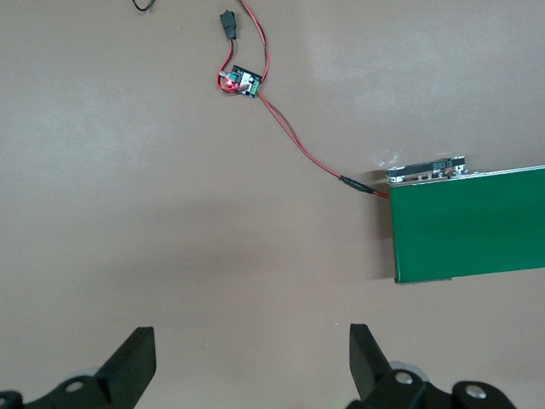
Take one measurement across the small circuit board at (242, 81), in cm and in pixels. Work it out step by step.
True size: about 5.2 cm
Endpoints: (228, 75), (258, 88)
Size in the image = sqrt((258 - 228)^2 + (88 - 75)^2) = 33 px
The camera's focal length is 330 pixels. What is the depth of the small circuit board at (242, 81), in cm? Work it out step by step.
Distance from the camera = focal length * true size / size in the image = 330 * 5.2 / 33 = 52.0 cm
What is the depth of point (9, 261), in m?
0.62
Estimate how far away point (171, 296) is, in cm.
61.2
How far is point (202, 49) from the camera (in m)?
0.52
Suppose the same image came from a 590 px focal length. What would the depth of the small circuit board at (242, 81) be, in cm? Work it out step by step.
Distance from the camera = focal length * true size / size in the image = 590 * 5.2 / 33 = 93.0 cm
